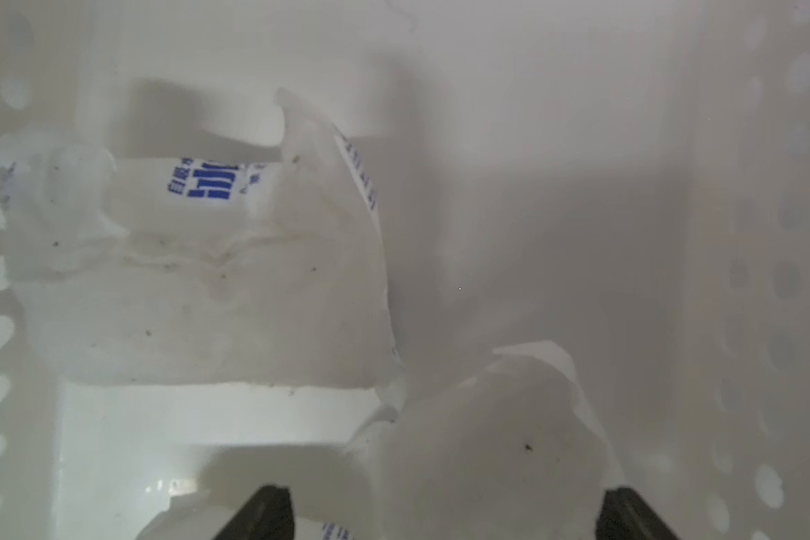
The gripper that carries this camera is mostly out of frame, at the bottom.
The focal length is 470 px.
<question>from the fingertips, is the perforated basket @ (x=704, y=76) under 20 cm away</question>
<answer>yes</answer>
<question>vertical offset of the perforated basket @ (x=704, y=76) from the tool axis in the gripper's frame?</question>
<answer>6.8 cm up</answer>
